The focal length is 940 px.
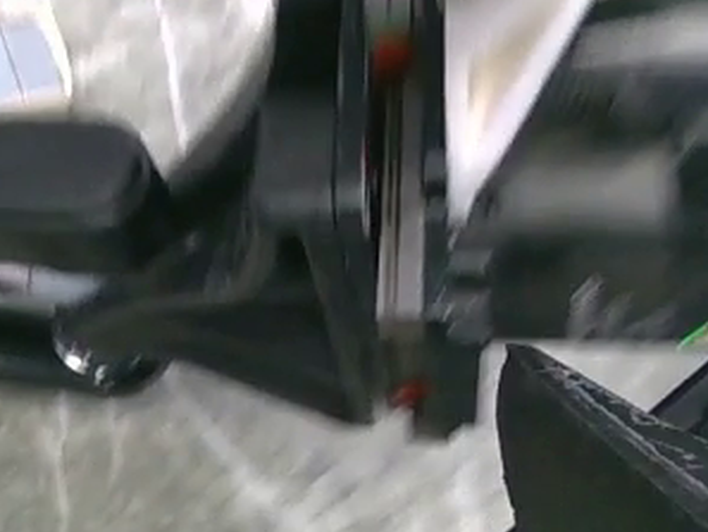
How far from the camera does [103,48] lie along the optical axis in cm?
31.0

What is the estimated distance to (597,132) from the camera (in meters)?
0.161

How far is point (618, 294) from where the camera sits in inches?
6.44

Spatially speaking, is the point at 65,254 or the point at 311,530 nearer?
the point at 65,254

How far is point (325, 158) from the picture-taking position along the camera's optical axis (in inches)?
5.42

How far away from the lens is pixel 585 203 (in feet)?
0.514

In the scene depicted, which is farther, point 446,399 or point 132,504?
point 132,504

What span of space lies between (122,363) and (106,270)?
3.28 inches

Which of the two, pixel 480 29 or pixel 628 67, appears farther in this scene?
pixel 628 67

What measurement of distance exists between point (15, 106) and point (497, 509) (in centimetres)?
20.9

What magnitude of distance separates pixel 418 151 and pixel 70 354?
0.489 ft

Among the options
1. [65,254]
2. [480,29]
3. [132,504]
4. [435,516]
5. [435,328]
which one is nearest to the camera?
[480,29]

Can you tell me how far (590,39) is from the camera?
6.66 inches

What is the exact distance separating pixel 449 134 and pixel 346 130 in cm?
1.6

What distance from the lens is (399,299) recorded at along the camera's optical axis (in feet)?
0.467

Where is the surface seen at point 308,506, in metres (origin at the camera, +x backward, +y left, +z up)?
(-0.295, 0.015, -0.076)

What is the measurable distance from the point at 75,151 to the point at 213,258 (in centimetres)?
3.5

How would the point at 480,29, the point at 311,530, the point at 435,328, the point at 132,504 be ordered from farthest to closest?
the point at 311,530
the point at 132,504
the point at 435,328
the point at 480,29

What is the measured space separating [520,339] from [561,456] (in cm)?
5.1

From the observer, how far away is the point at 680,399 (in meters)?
0.382

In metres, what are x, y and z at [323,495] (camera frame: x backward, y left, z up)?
(-0.299, 0.010, -0.073)

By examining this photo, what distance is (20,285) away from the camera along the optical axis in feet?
0.849

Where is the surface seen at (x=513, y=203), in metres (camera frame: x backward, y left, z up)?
(-0.157, -0.026, 0.010)
